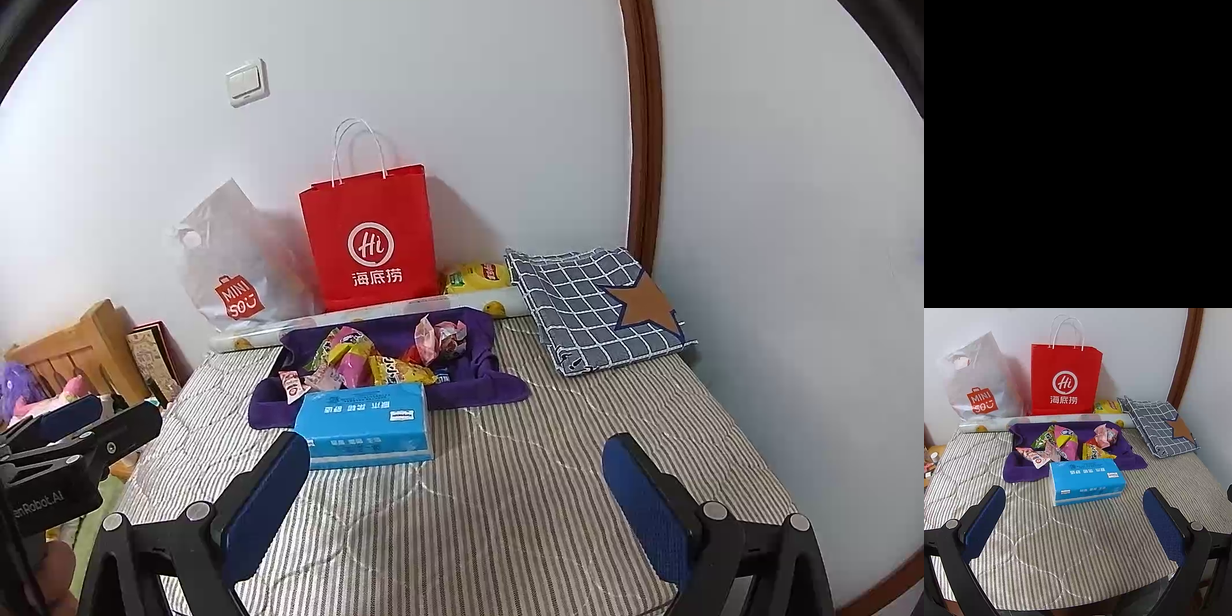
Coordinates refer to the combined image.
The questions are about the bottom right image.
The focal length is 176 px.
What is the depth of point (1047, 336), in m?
0.56
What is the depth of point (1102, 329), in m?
0.57
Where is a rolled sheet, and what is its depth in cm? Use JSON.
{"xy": [1042, 420], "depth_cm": 57.6}
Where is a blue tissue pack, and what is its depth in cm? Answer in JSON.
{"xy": [1087, 482], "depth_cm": 35.3}
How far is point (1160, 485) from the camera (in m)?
0.44
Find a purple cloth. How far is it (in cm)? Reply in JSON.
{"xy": [1025, 470], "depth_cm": 39.4}
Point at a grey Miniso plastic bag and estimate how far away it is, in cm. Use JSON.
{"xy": [976, 384], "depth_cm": 46.5}
